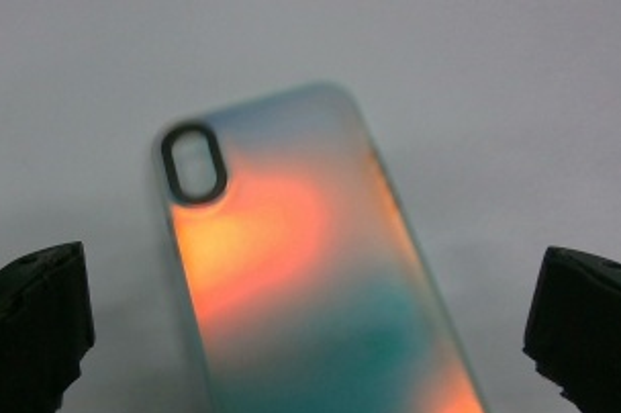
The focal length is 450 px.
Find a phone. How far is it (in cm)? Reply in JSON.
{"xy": [350, 411], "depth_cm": 13.2}
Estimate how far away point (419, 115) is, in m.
0.17
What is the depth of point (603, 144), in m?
0.16
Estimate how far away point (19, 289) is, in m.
0.07
